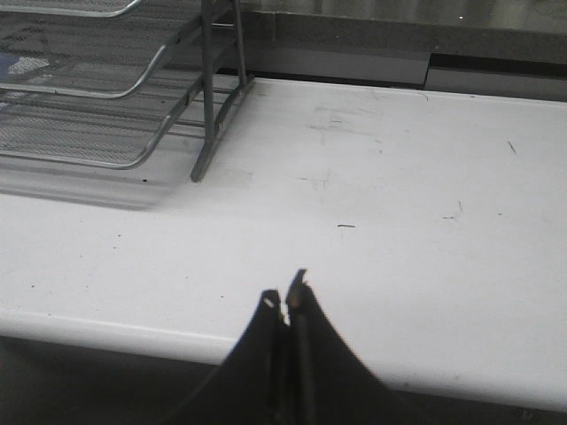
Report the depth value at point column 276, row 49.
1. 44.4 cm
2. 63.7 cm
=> 2
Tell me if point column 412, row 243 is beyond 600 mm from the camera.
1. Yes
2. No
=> 2
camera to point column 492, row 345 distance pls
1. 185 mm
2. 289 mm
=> 2
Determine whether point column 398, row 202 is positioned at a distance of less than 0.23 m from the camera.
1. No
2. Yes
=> 1
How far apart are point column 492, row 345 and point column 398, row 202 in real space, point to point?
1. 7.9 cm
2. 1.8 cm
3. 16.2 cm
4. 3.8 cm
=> 3
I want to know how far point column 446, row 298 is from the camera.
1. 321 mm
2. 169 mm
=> 1
